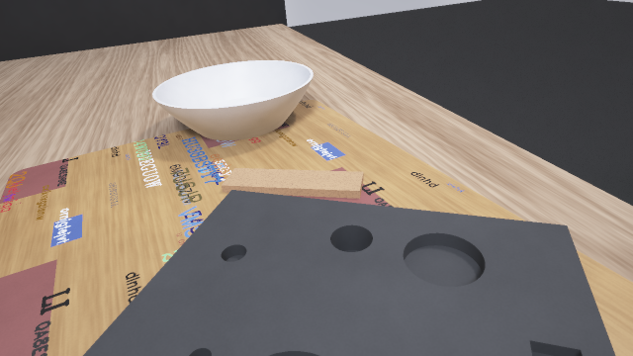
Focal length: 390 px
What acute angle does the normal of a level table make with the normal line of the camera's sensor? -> 60 deg.
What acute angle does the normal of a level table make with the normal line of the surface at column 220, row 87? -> 52 deg.
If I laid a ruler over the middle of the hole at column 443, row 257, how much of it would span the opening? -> 3.2cm.
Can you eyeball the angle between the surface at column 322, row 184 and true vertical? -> 89 deg.
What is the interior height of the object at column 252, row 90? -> 3.0cm.
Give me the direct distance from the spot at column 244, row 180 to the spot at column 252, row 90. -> 16.7cm.
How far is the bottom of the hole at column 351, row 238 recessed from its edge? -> 1.5cm.
